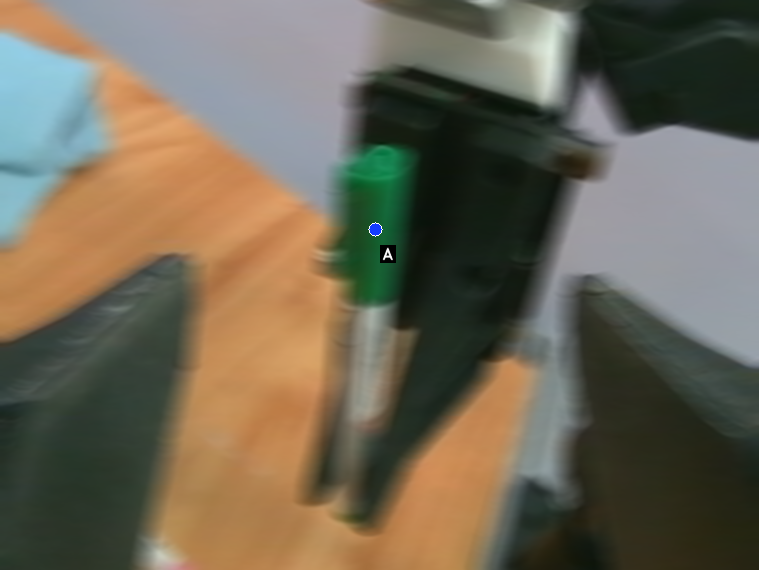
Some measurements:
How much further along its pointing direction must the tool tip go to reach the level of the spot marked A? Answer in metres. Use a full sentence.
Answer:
The fingertips would draw level with the spot marked A after a forward move of 0.033 metres.
